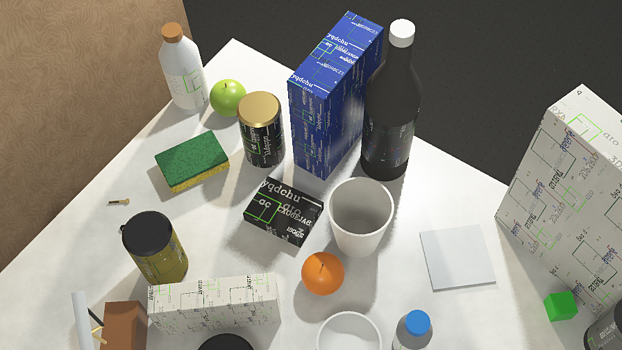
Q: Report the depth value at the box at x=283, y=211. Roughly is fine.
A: Looks like 38 inches.
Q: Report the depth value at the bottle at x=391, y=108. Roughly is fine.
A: Looks like 33 inches.
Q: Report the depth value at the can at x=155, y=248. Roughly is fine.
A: Looks like 32 inches.
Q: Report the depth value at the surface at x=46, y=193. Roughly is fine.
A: Looks like 45 inches.
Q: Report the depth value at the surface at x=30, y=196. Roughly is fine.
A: Looks like 44 inches.
